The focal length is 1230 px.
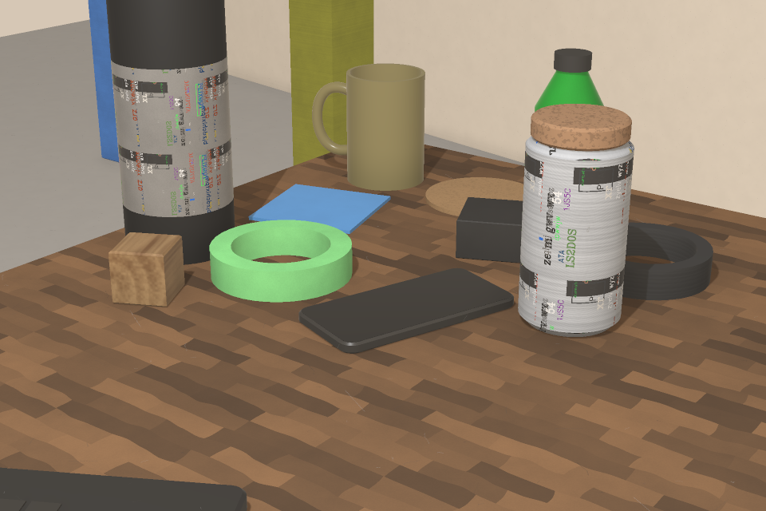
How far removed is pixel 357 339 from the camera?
2.682ft

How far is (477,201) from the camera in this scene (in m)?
1.003

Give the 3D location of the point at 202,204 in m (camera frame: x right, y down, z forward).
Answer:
(-0.139, -0.040, 0.949)

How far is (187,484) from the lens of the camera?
64.7 centimetres

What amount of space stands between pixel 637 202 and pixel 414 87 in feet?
0.737

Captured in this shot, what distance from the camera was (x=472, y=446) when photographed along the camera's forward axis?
706mm

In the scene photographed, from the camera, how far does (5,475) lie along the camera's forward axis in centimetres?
65.4

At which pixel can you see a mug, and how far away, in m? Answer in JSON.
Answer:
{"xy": [380, 125], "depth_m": 1.105}

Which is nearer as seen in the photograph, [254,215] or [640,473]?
[640,473]

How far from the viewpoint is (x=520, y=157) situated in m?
4.124

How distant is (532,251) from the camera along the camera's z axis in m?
0.829

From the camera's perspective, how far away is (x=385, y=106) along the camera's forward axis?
1098 mm

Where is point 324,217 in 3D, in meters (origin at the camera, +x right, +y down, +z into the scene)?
(-0.050, -0.032, 1.052)

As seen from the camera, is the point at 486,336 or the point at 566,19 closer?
the point at 486,336

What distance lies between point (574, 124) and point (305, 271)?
0.739 ft

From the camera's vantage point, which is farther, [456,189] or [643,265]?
[456,189]

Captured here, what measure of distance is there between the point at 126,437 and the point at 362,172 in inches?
18.52

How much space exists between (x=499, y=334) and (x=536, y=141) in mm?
135
